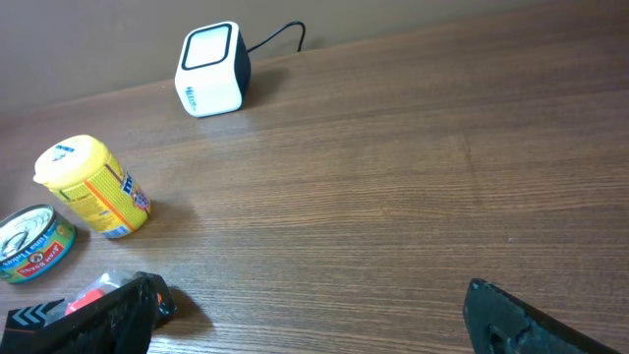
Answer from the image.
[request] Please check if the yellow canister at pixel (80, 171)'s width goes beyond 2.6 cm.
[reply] yes
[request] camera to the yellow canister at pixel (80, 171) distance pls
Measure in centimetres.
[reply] 26.2 cm
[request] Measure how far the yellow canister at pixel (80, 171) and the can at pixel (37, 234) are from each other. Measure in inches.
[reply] 3.8 in
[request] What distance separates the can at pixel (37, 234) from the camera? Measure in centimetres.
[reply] 29.8 cm
